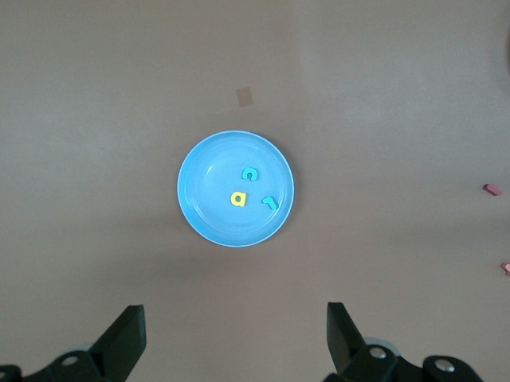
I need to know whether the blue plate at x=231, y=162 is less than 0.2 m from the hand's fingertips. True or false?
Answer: false
